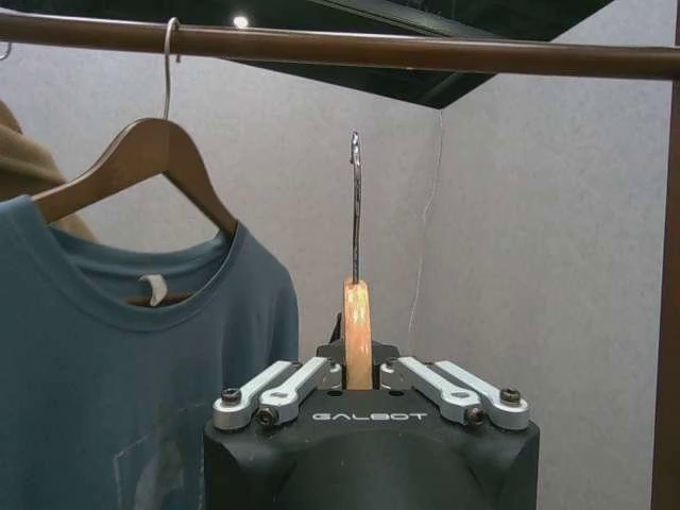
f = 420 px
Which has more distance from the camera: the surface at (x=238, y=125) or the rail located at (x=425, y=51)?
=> The surface at (x=238, y=125) is deeper.
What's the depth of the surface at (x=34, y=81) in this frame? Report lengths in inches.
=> It's about 37.6in away.
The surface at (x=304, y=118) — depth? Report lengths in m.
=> Somewhere near 1.104m.
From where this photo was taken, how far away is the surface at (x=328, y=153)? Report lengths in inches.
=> Depth: 44.0in.
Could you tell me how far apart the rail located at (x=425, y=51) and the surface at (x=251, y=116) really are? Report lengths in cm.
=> ~81.6cm
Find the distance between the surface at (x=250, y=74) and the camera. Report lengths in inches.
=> Maybe 42.3in.
